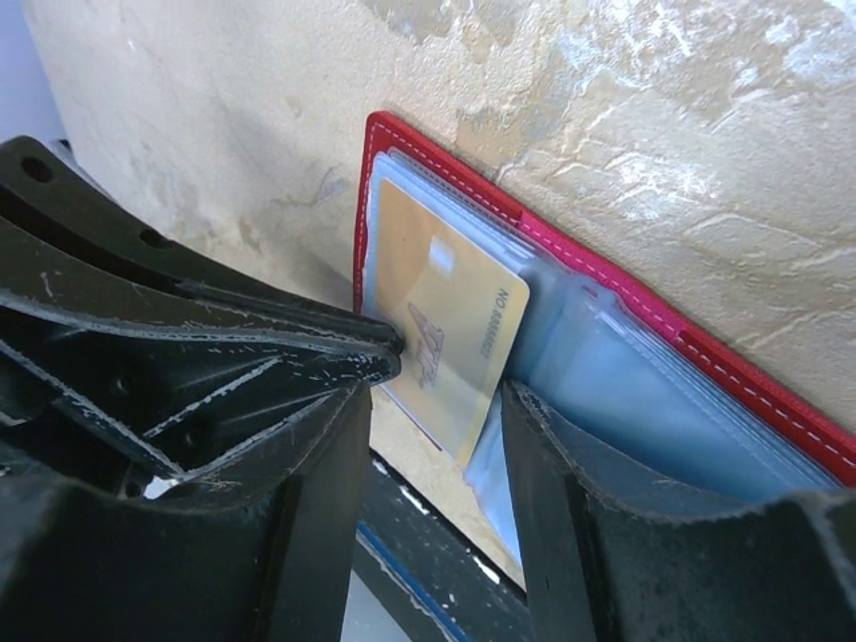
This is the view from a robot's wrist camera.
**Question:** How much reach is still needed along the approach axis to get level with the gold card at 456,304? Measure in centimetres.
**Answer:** 1.5

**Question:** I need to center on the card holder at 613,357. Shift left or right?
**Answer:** right

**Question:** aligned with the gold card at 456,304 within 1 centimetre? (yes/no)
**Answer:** No

